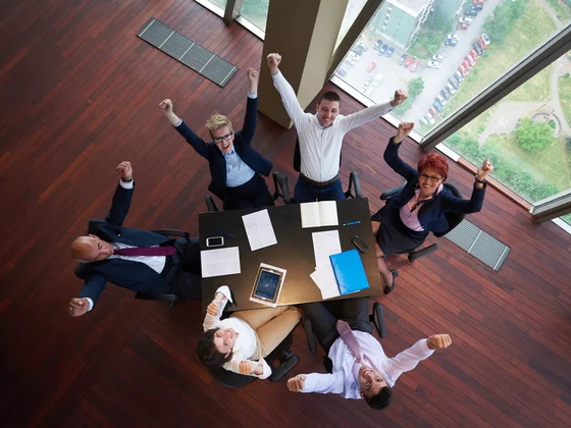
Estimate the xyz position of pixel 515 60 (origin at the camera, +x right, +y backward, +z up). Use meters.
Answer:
(1.79, -2.99, 1.20)

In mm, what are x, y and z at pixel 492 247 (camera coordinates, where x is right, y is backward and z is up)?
(2055, -3802, -329)

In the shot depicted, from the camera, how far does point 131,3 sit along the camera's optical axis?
448cm

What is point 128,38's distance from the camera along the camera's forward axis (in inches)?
171

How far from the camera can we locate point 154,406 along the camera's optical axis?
125 inches

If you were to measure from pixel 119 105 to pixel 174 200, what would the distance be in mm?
1296

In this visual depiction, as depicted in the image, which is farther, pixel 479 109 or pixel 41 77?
pixel 41 77

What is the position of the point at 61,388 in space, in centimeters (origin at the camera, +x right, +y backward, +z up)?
(-192, -320, -150)

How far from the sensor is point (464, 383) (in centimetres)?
337

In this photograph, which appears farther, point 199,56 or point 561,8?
point 199,56

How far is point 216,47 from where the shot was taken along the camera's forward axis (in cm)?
437

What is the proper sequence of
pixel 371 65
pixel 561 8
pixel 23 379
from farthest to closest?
1. pixel 371 65
2. pixel 23 379
3. pixel 561 8

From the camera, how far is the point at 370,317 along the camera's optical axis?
2707 millimetres

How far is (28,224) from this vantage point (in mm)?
3649

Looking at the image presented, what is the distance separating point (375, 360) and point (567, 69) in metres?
2.58

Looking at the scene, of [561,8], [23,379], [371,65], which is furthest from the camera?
[371,65]

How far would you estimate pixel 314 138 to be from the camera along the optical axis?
2.96 meters

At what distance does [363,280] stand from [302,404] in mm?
1401

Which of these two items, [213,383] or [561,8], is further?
[213,383]

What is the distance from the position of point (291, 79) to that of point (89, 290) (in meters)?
2.35

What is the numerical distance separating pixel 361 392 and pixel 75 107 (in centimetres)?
396

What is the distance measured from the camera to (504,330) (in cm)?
355

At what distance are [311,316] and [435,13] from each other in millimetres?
2593
